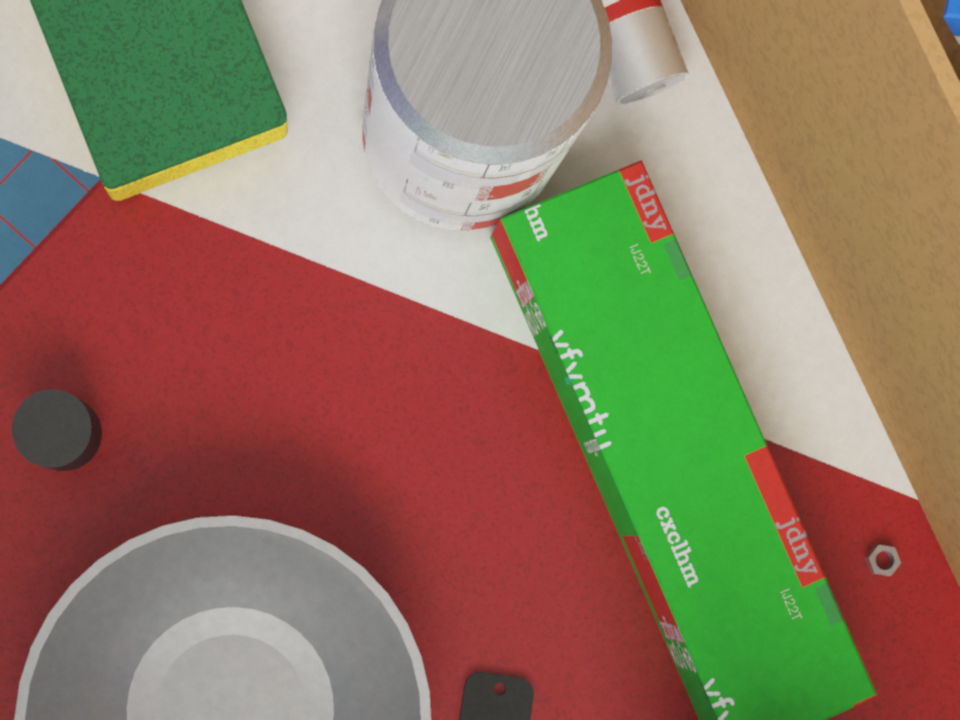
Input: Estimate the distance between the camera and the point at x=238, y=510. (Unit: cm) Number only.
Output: 62.5
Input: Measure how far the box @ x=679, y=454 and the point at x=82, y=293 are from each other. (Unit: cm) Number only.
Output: 20.2
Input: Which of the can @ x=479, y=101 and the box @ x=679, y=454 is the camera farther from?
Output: box
